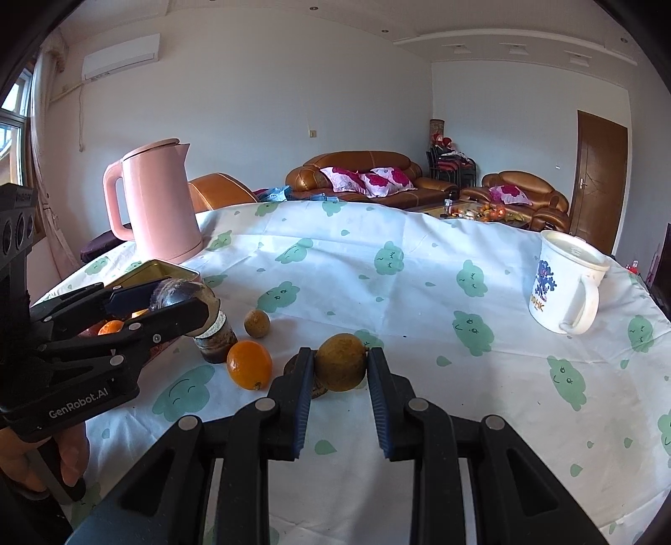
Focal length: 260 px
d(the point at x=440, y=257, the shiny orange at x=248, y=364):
28.9 cm
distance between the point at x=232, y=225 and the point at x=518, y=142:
423.9 cm
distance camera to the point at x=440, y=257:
34.5 cm
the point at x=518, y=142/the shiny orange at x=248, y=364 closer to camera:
the shiny orange at x=248, y=364
